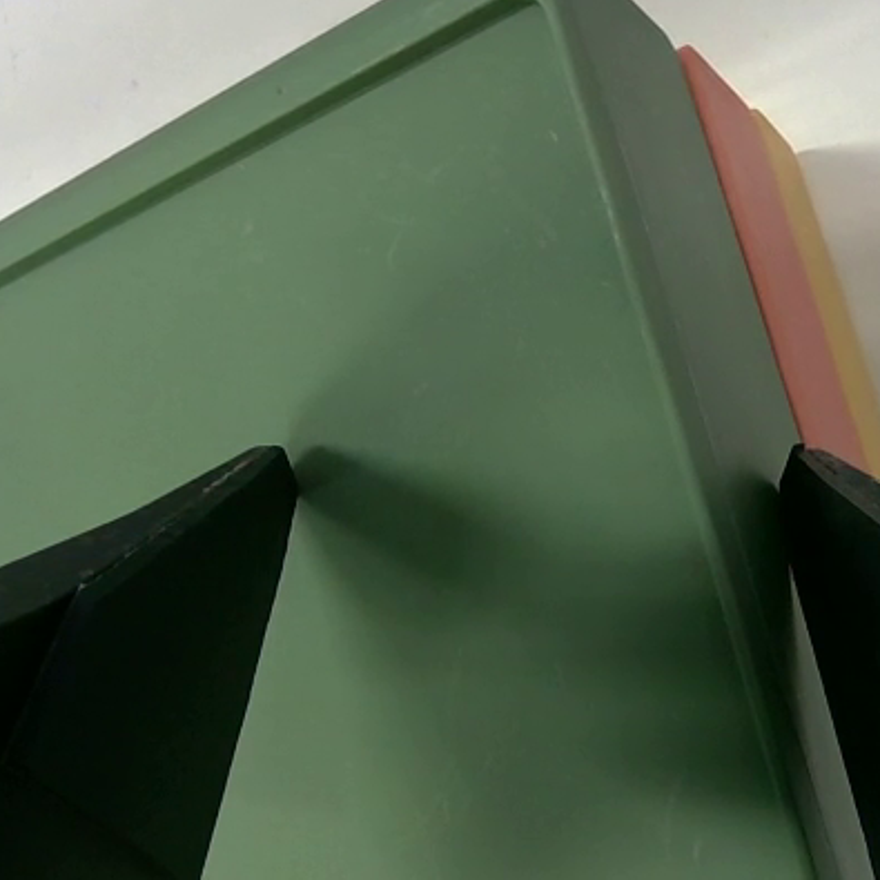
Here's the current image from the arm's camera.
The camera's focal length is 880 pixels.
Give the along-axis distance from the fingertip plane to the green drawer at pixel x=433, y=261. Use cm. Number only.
1.8
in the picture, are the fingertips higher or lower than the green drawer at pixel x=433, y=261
lower
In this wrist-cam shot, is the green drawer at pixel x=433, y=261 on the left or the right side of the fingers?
left
